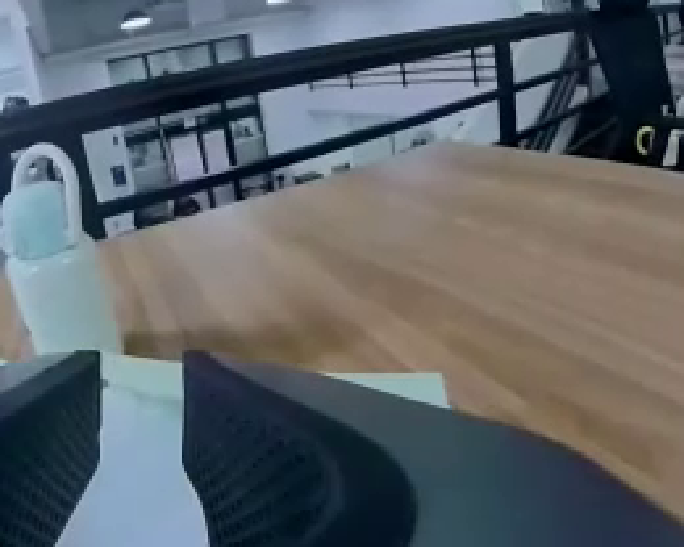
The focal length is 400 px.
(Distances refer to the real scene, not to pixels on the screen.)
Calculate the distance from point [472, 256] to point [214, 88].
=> About 56.9 centimeters
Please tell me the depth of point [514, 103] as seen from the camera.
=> About 141.2 centimeters
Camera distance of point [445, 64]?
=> About 565.7 centimeters
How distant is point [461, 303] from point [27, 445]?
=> About 40.7 centimeters
